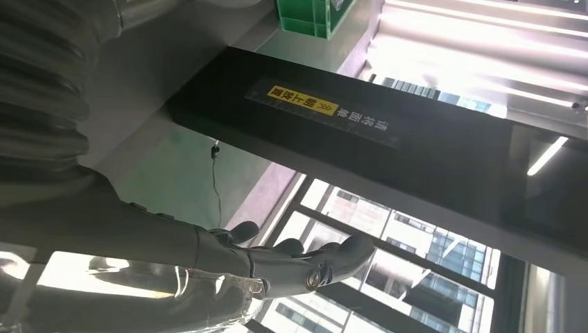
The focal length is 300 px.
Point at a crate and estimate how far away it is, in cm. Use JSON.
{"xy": [311, 17], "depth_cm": 49.7}
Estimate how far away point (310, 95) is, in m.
0.334
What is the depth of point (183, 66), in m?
0.358
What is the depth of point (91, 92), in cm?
27.3
